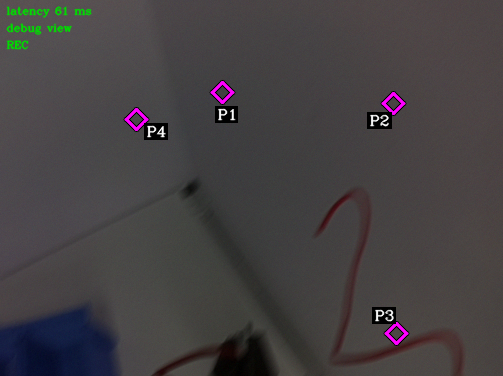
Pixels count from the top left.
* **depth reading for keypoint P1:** 357 mm
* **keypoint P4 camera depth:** 576 mm
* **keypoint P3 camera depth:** 244 mm
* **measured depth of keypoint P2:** 157 mm
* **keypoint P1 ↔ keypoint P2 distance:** 239 mm
